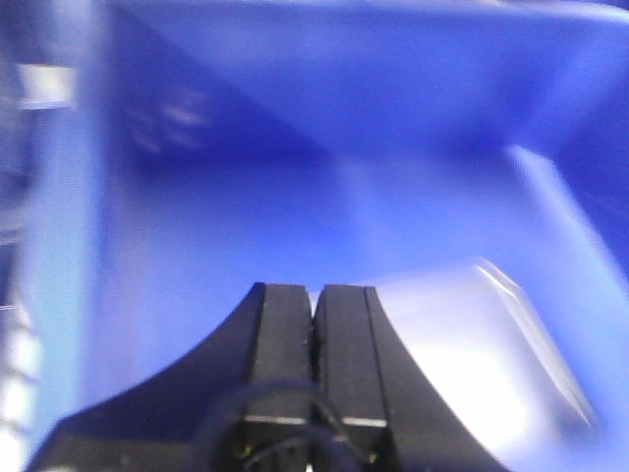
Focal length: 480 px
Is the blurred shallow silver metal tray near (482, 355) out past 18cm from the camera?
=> yep
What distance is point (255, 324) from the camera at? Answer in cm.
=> 9.4cm
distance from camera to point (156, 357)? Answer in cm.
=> 34.3cm
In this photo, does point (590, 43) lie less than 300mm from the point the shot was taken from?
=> nope
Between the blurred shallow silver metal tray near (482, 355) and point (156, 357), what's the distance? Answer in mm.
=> 255mm
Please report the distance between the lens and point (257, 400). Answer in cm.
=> 7.0cm
